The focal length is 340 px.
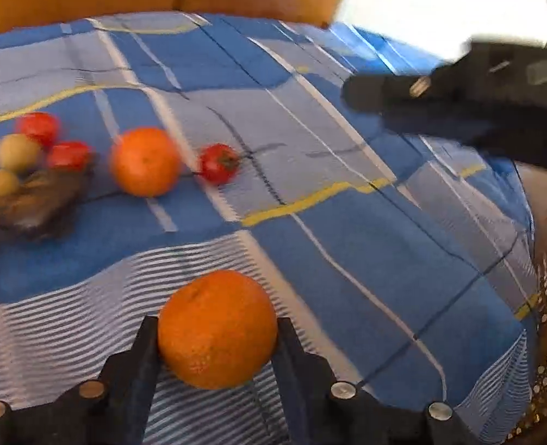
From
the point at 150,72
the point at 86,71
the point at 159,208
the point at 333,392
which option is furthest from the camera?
the point at 150,72

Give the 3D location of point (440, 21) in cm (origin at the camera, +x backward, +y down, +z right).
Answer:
(-49.9, -38.0, 33.9)

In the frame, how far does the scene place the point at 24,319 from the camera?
0.11 metres

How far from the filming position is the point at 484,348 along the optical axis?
0.15 metres

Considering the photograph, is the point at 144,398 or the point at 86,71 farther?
the point at 86,71

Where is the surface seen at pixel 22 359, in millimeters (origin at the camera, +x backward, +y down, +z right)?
(-96, 54, -97)

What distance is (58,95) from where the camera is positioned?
20.4 cm

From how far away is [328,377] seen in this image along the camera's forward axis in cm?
8.5

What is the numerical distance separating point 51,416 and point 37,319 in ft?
0.23

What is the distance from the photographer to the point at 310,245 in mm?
190

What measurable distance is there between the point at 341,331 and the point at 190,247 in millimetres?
86

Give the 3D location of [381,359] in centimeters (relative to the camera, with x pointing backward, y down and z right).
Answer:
(-14.8, 6.5, 5.5)

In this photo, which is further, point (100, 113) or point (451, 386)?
point (100, 113)

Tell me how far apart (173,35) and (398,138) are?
11.03 inches

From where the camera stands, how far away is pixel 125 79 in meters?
0.25

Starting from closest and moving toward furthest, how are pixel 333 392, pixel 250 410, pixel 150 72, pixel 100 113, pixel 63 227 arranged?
1. pixel 333 392
2. pixel 250 410
3. pixel 63 227
4. pixel 100 113
5. pixel 150 72

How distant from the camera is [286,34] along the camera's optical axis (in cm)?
48.7

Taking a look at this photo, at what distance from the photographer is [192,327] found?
0.323 ft

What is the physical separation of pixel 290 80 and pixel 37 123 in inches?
9.71

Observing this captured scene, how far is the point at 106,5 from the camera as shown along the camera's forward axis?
1.155 feet

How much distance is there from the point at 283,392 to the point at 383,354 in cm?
7.8

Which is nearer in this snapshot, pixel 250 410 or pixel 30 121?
pixel 250 410

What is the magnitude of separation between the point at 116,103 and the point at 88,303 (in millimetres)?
158
